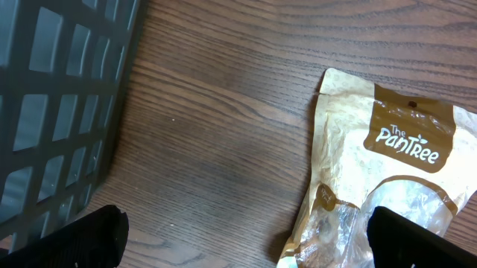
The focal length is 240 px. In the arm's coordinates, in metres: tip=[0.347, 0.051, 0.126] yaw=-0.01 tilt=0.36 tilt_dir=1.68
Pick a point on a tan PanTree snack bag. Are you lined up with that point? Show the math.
Tan PanTree snack bag: at (395, 152)
Spot straight below the gripper: (244, 155)
Offset right in the picture ≈ 0.123 m
Offset up in the picture ≈ 0.010 m
Picture right, in the arm's axes = (cos(yaw), sin(yaw)) = (cos(-0.01), sin(-0.01)) = (1.000, -0.010)
Picture up, in the arm's axes = (-sin(yaw), cos(yaw)) = (0.010, 1.000)
Move = offset right × picture right + offset up × picture up = 0.123 × (1.000, -0.010) + 0.010 × (0.010, 1.000) = (0.123, 0.009) m
Goal = tip + move = (0.347, 0.051) + (0.123, 0.009) = (0.470, 0.060) m
Length of the move = √(0.123² + 0.009²) = 0.123 m
Lined up (within 0.02 m)? 0.123 ≥ 0.02, so no
